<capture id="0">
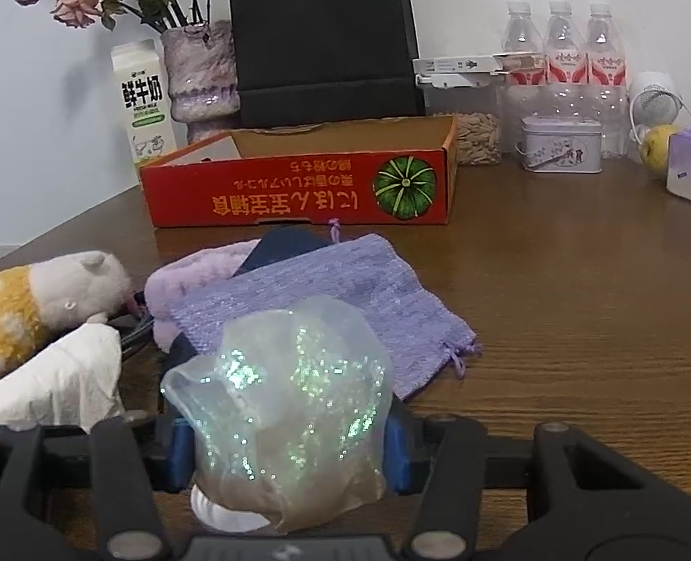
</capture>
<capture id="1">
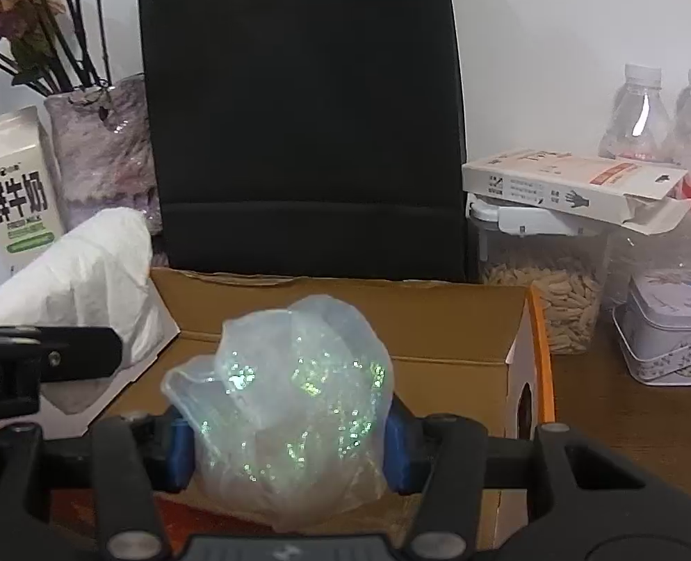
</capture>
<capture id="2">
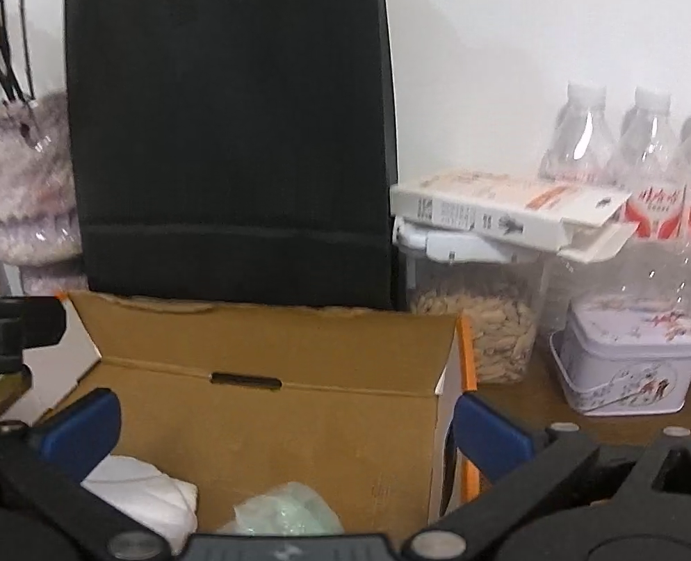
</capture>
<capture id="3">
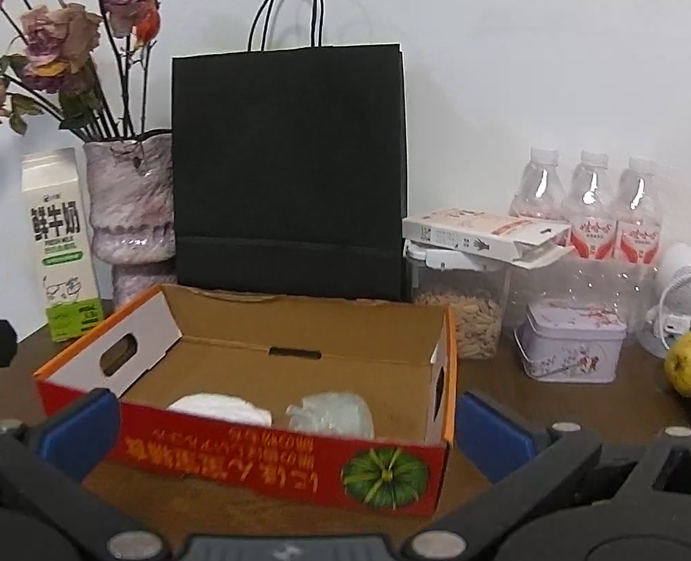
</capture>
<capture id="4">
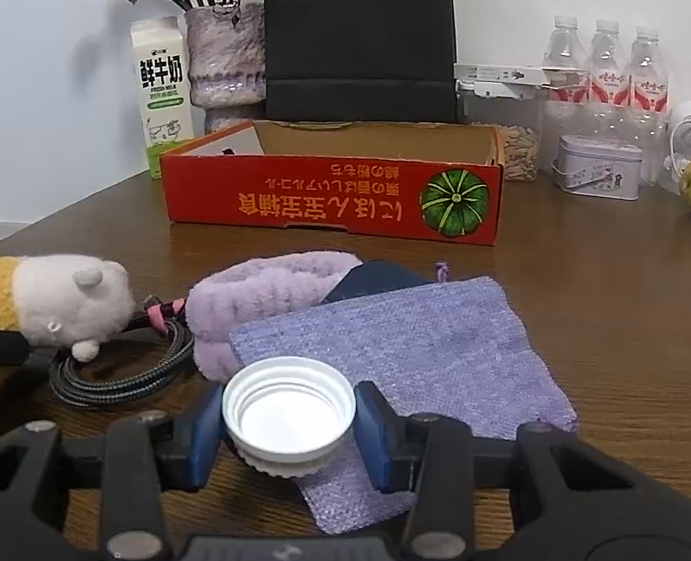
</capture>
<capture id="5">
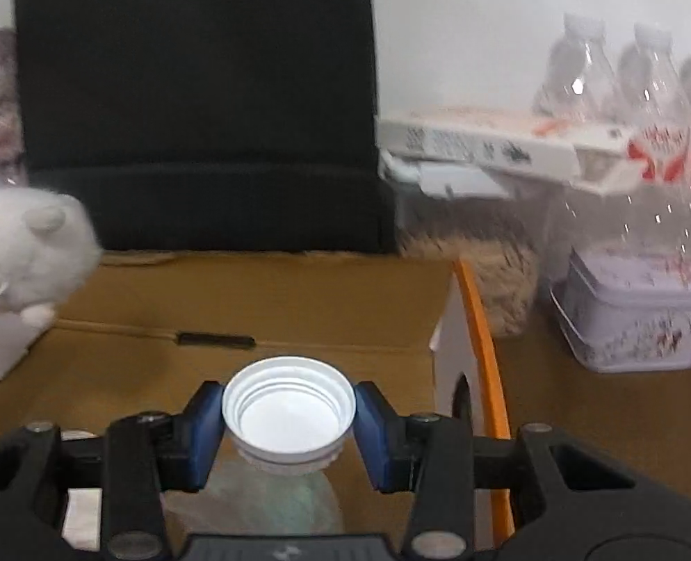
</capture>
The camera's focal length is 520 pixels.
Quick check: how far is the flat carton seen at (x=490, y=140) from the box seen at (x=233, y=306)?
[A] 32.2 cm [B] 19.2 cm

[B] 19.2 cm

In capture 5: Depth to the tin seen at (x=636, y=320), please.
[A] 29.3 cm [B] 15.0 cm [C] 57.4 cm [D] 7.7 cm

[A] 29.3 cm

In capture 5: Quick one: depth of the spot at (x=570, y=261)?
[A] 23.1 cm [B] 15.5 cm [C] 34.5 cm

[C] 34.5 cm

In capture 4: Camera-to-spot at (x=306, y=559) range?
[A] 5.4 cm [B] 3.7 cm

[A] 5.4 cm

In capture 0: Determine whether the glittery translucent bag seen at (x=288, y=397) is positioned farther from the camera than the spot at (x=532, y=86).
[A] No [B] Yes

[A] No

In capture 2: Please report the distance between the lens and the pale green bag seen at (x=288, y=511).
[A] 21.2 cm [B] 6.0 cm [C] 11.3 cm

[A] 21.2 cm

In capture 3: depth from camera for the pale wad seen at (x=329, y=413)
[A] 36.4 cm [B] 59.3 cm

[A] 36.4 cm

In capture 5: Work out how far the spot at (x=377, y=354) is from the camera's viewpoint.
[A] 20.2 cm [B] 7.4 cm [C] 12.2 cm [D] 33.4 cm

[D] 33.4 cm

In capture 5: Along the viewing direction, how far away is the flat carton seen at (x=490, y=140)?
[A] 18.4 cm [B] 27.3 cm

[B] 27.3 cm

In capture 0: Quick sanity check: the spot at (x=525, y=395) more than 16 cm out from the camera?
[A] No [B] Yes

[B] Yes

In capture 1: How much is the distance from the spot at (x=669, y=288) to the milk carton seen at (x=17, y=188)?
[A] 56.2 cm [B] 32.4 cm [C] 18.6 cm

[A] 56.2 cm

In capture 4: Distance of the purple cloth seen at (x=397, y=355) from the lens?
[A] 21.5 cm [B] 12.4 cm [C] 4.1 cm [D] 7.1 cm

[A] 21.5 cm

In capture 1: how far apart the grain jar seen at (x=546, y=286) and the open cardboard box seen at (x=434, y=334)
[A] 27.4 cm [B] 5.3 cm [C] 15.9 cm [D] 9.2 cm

[D] 9.2 cm

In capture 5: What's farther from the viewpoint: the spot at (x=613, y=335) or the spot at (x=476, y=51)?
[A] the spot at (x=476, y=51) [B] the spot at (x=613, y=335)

[A] the spot at (x=476, y=51)

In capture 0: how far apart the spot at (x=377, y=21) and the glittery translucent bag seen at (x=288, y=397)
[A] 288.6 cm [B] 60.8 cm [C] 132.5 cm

[B] 60.8 cm

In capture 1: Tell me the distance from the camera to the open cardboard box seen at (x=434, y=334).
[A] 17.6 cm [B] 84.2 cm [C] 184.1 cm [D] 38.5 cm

[D] 38.5 cm

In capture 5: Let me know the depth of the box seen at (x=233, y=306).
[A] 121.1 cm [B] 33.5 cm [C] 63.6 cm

[B] 33.5 cm

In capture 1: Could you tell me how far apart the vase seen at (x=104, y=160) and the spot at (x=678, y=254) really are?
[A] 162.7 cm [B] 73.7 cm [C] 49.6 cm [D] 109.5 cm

[C] 49.6 cm

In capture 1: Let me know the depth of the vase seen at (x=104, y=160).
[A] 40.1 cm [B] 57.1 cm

[A] 40.1 cm

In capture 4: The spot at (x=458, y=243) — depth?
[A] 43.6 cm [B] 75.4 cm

[A] 43.6 cm

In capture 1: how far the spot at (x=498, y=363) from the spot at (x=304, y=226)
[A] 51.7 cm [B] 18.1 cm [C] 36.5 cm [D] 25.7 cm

[B] 18.1 cm

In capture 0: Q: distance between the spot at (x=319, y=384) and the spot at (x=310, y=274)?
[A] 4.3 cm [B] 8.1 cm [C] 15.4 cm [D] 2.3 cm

[C] 15.4 cm

